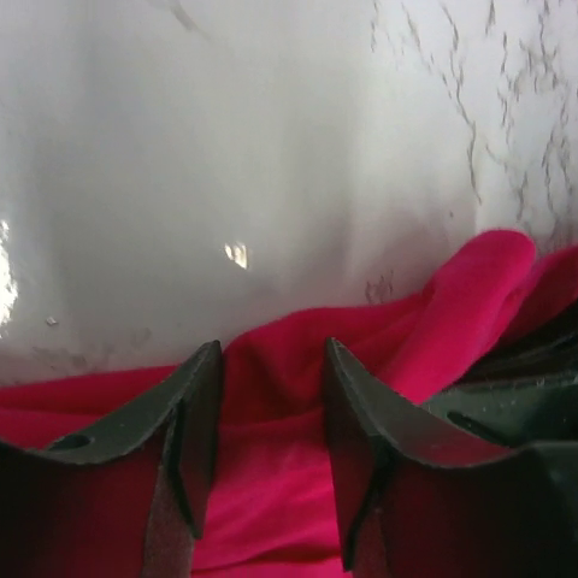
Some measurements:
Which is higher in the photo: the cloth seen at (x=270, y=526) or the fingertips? the fingertips
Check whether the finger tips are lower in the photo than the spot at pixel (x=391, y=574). no
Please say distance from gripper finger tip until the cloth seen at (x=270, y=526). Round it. 7 cm
